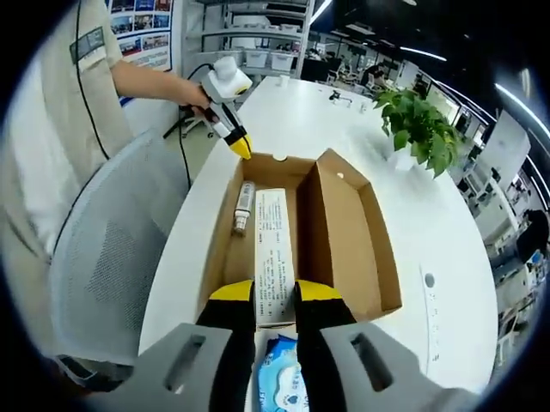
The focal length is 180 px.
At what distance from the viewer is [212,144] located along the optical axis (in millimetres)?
1847

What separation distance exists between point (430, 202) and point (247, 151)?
2.109 feet

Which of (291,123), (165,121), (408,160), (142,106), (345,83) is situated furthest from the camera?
(345,83)

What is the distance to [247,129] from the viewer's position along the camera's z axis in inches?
23.35

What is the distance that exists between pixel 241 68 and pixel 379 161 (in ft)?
7.298

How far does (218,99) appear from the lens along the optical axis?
26.3 cm

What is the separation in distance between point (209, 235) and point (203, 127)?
2174 millimetres

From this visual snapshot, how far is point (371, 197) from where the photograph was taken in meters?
0.378

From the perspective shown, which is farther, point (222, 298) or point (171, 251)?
point (171, 251)

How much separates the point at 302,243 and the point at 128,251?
33.7 centimetres

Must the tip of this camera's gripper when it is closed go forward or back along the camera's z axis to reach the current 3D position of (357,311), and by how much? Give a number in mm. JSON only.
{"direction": "forward", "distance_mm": 77}

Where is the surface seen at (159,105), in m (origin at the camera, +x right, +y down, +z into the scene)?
(-1.260, -1.062, 1.450)

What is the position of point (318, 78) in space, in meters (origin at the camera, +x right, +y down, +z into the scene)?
(0.651, -1.902, 2.233)

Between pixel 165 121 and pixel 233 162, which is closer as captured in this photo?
pixel 233 162

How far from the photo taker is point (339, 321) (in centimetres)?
6.4

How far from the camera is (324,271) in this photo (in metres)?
0.235

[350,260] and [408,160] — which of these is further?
[408,160]

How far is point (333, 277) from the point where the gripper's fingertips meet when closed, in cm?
11.1

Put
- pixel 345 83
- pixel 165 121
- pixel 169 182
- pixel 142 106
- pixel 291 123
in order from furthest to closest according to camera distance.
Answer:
pixel 345 83
pixel 165 121
pixel 142 106
pixel 291 123
pixel 169 182

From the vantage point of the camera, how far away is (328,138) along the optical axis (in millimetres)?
623

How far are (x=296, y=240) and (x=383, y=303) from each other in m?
0.211

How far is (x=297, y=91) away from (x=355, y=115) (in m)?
0.420

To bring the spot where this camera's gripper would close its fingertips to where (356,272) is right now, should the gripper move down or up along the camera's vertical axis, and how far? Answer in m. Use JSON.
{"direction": "down", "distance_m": 0.054}

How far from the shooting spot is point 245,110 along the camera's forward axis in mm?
714

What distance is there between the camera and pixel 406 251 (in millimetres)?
342

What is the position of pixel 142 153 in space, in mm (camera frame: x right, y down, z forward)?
(-260, -97, 272)

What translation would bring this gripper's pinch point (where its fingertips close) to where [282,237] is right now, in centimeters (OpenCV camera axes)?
(-0.6, -3.0, 0.4)
